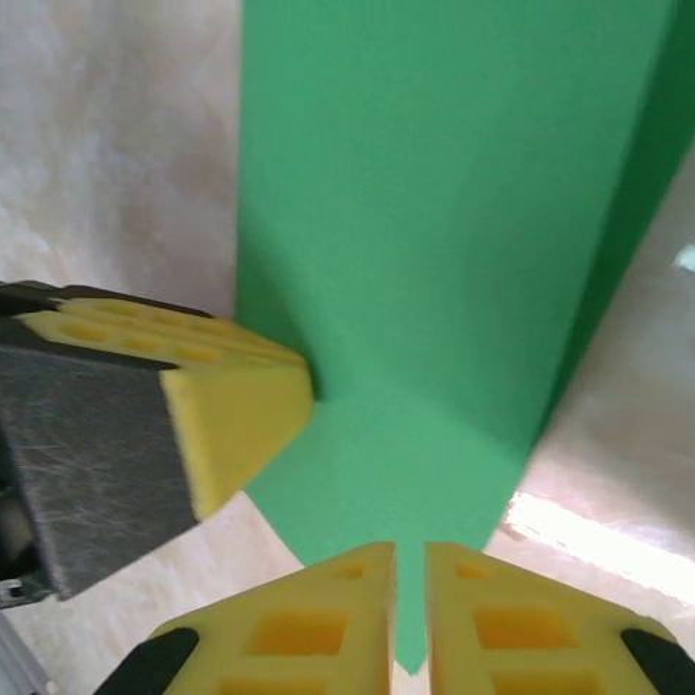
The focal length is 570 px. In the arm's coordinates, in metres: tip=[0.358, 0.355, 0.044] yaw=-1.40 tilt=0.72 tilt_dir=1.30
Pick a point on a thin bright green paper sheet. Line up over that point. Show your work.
Thin bright green paper sheet: at (439, 148)
Going straight down, the gripper lands at: (511, 501)
Error right in the picture ≈ -0.017 m
Error up in the picture ≈ 0.073 m
Picture right, in the arm's axes = (cos(yaw), sin(yaw)) = (cos(-1.40), sin(-1.40)) = (0.170, -0.985)
Picture up, in the arm's axes = (-sin(yaw), cos(yaw)) = (0.985, 0.170)
Move = error right · picture right + error up · picture up = -0.017 · (0.170, -0.985) + 0.073 · (0.985, 0.170) = (0.069, 0.029) m
New position = tip + move = (0.358, 0.355) + (0.069, 0.029) = (0.427, 0.384) m
Distance to move = √(0.069² + 0.029²) = 0.075 m
Already lined up (within 0.02 m)? 0.075 ≥ 0.02, so no
